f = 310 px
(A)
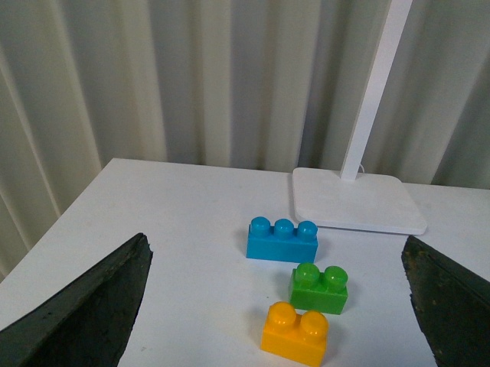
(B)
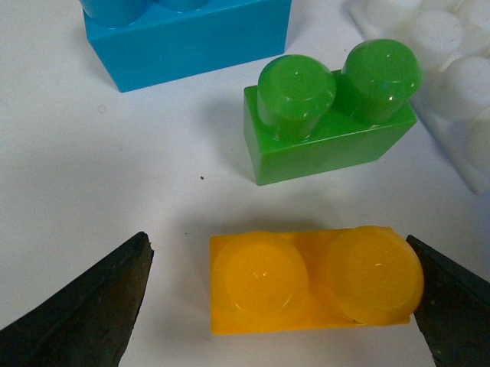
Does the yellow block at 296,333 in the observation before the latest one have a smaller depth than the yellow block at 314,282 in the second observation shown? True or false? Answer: false
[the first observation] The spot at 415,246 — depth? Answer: 92 mm
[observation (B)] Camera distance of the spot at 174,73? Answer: 163 mm
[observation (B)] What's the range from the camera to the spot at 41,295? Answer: 130 mm
